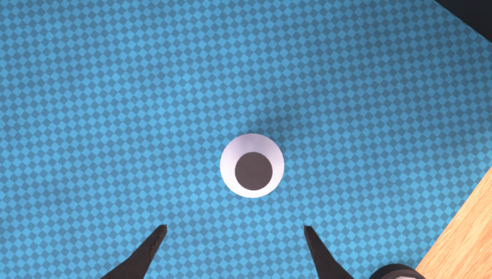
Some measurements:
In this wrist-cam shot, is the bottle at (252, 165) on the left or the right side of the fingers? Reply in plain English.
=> My answer: right.
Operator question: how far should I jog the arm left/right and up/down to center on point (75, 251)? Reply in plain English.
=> Slide 23.9 centimetres to the left and 15.2 centimetres down.
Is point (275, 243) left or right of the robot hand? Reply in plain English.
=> right
